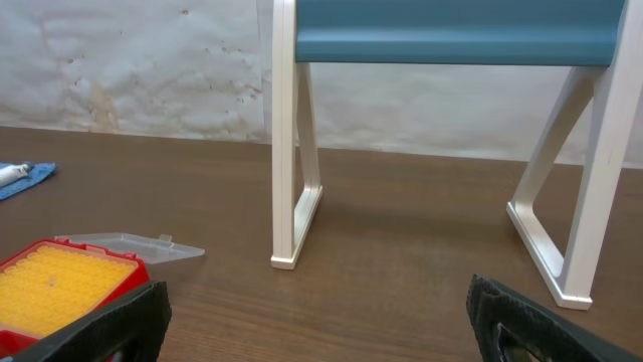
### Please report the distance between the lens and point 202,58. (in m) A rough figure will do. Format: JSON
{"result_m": 0.63}

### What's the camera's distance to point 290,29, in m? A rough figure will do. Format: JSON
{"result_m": 0.30}

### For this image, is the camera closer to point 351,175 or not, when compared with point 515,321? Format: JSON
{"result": false}

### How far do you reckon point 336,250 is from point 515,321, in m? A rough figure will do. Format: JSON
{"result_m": 0.32}

